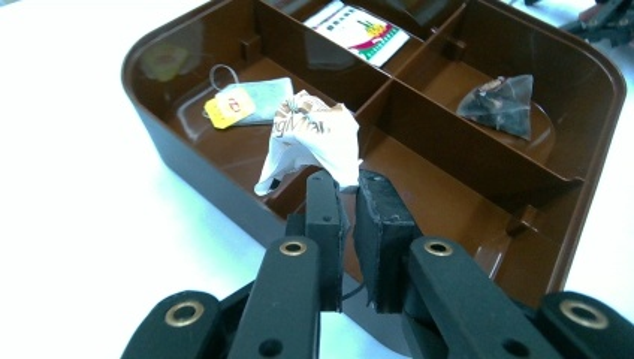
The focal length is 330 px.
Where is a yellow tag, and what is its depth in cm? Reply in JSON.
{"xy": [229, 106], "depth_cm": 23.7}
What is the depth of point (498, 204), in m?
0.224
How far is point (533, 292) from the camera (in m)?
0.152
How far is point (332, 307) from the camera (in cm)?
7.8
